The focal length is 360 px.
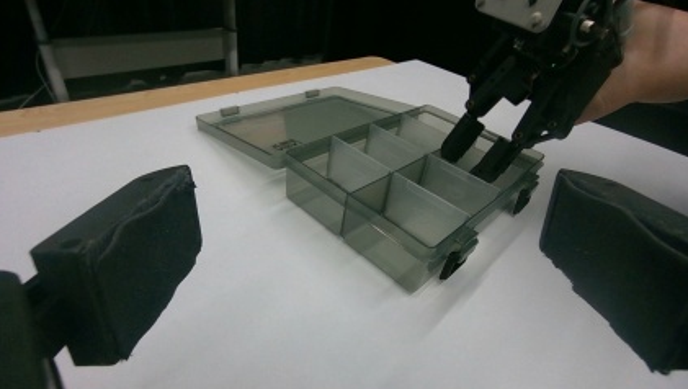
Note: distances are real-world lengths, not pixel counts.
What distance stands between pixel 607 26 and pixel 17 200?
397mm

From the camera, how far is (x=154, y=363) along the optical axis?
0.545 feet

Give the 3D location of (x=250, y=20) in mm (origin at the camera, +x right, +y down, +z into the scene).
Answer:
(-604, -1129, 2291)

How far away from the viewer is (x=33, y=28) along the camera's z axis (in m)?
1.254

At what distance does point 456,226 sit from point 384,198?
0.187 feet

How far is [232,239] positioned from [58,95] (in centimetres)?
156.6

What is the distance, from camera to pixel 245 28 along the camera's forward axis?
2.292 metres

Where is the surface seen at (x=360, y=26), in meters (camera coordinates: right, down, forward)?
(0.065, -0.665, 1.404)

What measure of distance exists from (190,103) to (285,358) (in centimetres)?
32.1

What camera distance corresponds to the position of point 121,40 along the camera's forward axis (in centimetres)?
147.4

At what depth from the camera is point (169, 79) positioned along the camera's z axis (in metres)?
1.977

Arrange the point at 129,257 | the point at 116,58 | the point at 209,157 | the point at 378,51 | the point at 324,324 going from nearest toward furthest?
the point at 129,257 → the point at 324,324 → the point at 209,157 → the point at 378,51 → the point at 116,58

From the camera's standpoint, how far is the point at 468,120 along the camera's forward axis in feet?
0.943

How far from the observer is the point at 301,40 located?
2.633 meters

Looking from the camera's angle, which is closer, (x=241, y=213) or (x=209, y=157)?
(x=241, y=213)

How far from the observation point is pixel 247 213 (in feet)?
0.865

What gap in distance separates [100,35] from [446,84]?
77.45 inches

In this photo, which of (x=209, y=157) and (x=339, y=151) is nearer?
(x=339, y=151)

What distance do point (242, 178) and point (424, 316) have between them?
0.180 meters

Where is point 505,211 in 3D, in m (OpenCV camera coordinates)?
(0.144, 0.015, 0.314)

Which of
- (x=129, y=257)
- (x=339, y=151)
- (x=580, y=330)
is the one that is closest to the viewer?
(x=129, y=257)

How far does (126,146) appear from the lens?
31.2 cm

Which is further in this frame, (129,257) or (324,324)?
(324,324)
